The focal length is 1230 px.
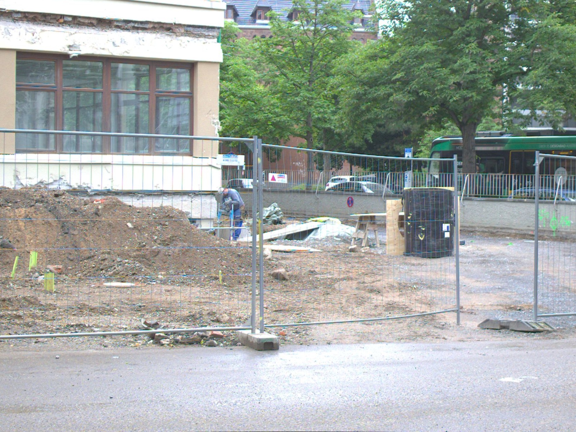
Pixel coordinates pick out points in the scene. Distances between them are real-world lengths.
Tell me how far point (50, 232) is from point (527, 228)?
1978 centimetres

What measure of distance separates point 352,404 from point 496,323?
5.38m

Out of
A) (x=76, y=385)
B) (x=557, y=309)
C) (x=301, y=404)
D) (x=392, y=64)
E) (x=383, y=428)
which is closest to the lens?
(x=383, y=428)

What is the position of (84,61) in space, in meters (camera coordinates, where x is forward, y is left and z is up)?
(32.41, 5.35, 4.05)

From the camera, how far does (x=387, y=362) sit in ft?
36.5

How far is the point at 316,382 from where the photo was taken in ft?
32.4

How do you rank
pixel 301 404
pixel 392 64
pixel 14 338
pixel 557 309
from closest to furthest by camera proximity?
pixel 301 404
pixel 14 338
pixel 557 309
pixel 392 64

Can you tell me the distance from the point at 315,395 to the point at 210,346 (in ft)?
8.89

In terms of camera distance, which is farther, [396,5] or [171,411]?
[396,5]

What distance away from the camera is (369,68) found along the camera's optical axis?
43903 millimetres

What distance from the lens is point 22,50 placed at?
3062cm

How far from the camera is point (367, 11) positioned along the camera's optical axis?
5395 centimetres

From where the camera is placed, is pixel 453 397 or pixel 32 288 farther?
pixel 32 288

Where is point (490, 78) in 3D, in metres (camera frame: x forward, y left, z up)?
(41.39, -6.79, 4.59)

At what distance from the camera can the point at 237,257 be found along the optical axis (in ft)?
70.1

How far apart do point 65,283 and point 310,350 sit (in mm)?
5721

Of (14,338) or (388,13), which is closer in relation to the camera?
(14,338)

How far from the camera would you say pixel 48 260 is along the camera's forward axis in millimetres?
19301

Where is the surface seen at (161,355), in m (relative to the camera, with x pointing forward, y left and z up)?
(11.29, 1.16, -1.27)

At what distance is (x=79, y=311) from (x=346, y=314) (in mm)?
3166

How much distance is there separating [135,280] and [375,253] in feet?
30.4

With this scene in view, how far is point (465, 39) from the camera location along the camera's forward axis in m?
42.6

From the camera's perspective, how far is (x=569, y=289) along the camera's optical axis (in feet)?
63.4
